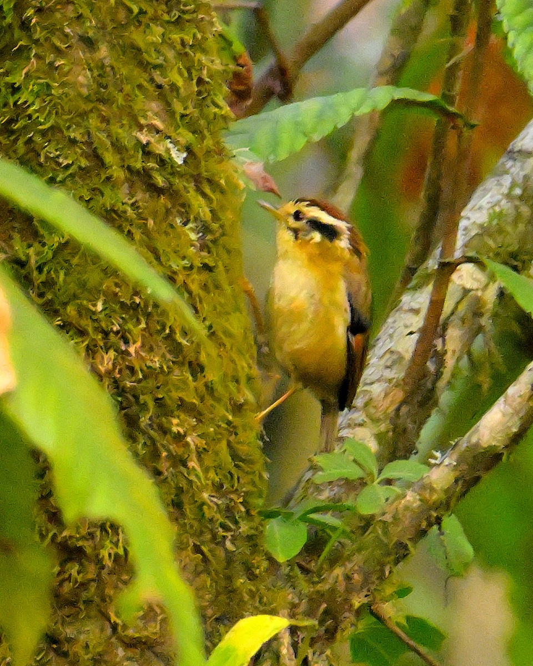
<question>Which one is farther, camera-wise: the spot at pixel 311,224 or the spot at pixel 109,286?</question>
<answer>The spot at pixel 311,224.</answer>
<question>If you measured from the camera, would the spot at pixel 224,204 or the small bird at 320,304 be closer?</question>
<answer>The spot at pixel 224,204.</answer>
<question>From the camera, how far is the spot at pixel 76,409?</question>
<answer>22.4 cm.</answer>
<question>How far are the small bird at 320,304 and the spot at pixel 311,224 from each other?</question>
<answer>3.4 cm.</answer>
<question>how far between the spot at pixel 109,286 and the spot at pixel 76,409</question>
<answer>10.1 cm.</answer>
